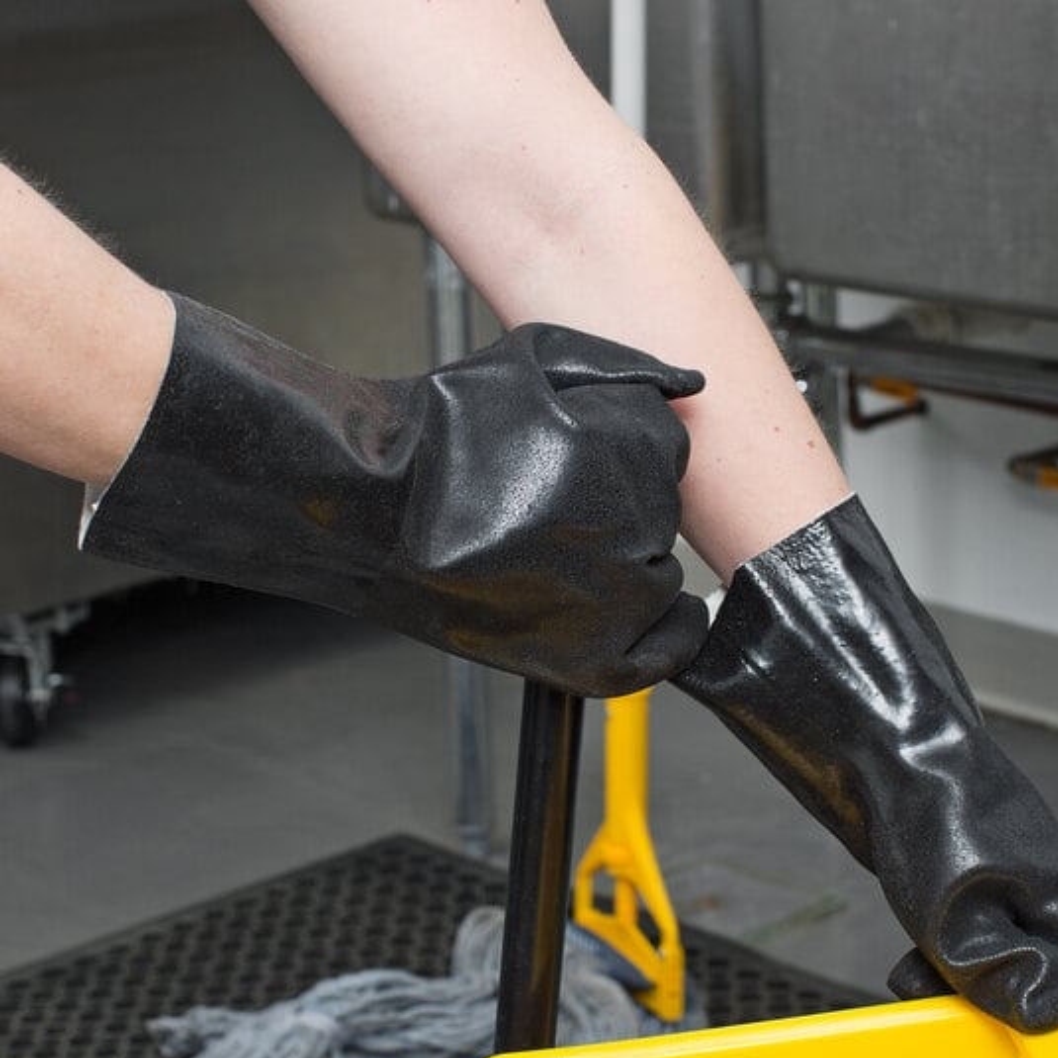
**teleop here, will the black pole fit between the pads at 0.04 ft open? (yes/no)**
No

